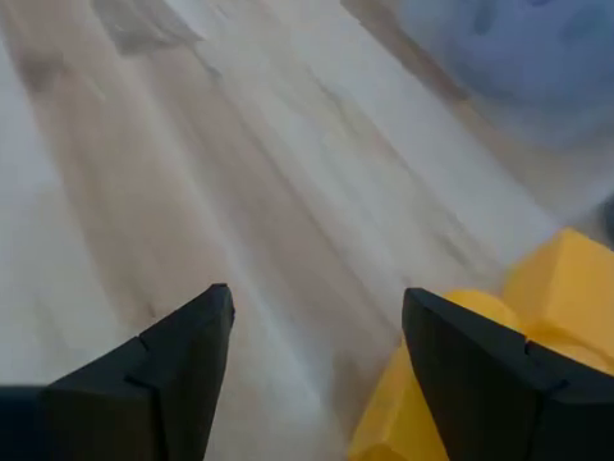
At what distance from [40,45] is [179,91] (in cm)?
6.7

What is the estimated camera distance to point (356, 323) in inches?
5.63

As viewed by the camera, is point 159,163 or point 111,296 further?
point 159,163

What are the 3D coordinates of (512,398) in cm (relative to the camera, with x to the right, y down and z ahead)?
(3.2, 2.6, 6.6)

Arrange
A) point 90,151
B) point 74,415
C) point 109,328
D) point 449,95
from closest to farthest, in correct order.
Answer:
point 74,415 → point 109,328 → point 90,151 → point 449,95

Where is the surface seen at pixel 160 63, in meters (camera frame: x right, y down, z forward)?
(-0.068, -0.078, 0.189)

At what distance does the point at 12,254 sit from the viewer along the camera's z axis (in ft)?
0.42

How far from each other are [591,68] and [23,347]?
0.25 m

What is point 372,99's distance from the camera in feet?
0.68

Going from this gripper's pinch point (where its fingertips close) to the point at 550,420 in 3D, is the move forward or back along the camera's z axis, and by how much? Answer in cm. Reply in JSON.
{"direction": "back", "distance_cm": 5.1}

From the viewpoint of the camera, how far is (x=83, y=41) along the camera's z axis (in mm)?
186

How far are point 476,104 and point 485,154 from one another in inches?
1.39

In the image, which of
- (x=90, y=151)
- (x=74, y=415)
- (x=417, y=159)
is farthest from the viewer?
(x=417, y=159)

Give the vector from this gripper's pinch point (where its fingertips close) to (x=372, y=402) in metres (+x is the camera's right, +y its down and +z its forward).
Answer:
(0.016, 0.031, 0.012)

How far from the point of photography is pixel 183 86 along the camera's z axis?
0.605ft

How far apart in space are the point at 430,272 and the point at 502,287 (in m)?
0.03

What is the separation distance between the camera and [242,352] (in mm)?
129

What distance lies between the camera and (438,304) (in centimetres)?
9.6

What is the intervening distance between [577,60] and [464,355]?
7.11 inches

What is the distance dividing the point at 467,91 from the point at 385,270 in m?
0.13

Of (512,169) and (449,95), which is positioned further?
(449,95)

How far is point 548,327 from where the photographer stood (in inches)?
4.89

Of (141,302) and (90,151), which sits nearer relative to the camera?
(141,302)

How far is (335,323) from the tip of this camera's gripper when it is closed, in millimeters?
34

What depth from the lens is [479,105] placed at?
222 mm

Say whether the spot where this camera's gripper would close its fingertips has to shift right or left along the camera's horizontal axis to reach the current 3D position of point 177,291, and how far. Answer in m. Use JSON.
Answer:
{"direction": "left", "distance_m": 0.046}

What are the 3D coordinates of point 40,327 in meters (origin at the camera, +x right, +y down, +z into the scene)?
(-0.080, 0.029, 0.119)
